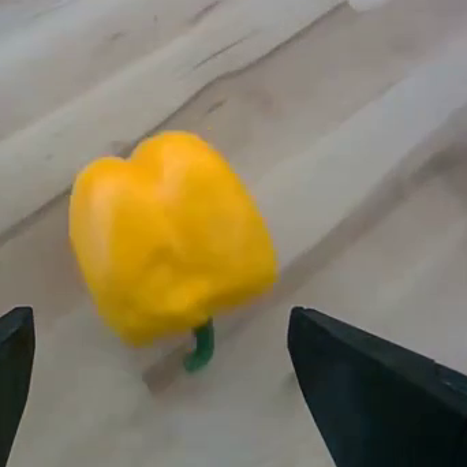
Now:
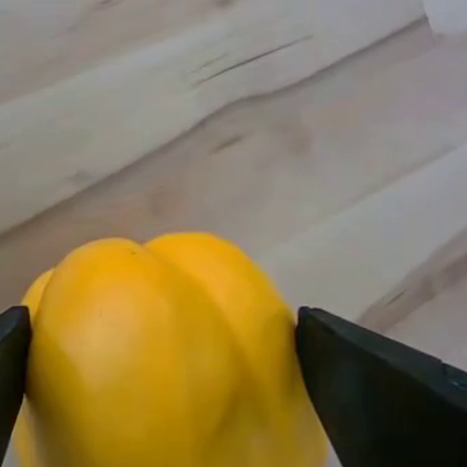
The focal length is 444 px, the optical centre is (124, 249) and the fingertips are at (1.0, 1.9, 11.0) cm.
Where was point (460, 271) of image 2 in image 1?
[426, 172]
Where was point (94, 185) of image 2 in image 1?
[127, 147]
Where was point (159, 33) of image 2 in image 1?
[152, 48]
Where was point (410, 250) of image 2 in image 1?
[377, 163]
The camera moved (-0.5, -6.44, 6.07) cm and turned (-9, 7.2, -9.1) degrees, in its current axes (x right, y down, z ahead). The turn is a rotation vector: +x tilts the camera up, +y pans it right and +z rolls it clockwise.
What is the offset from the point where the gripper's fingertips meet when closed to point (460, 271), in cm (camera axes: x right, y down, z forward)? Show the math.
Match in image 1: (426, 172)
Lens distortion: small
Without the rotation = (426, 172) rotated by (9, -7.2, 9.1) degrees = (371, 150)
Parallax in y = 150 − 271 = -121 px
Pixels from centre = 150 − 249 = -99 px
Depth = (focal length × move down − pixels from centre × move ahead) / parallax = (444 × (-6.44) − (-99) × 6.07) / (-121) = (-2859.36 − (-600.93)) / (-121) = -2258.43 / (-121) = 18.7 cm
Right of the camera ≈ 14.4 cm
Down from the camera ≈ 0.9 cm
From the fingertips = (right, down, depth) − fingertips = (14.4, 0.9, 18.7) − (1.0, 1.9, 11.0) = (13.4, -1.0, 7.7) cm
Is that point where the fingertips would close? no
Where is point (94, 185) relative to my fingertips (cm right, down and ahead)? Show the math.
Match in image 1: (127, 147)
Lens distortion: small
Without the rotation = (127, 147) rotated by (9, -7.2, 9.1) degrees = (93, 67)
Parallax in y = 67 − 185 = -118 px
Pixels from centre = 67 − 249 = -182 px
Depth = (focal length × move down − pixels from centre × move ahead) / parallax = (444 × (-6.44) − (-182) × 6.07) / (-118) = (-2859.36 − (-1104.74)) / (-118) = -1754.62 / (-118) = 14.9 cm
Right of the camera = (x − centre x) × depth / focal length = (94 − 124) × 14.9 / 444 = -1.0 cm
Down from the camera = (y − centre y) × depth / focal length = (185 − 249) × 14.9 / 444 = -2.1 cm
From the fingertips = (right, down, depth) − fingertips = (-1.0, -2.1, 14.9) − (1.0, 1.9, 11.0) = (-2.0, -4.0, 3.9) cm
Is that point where the fingertips would close? no
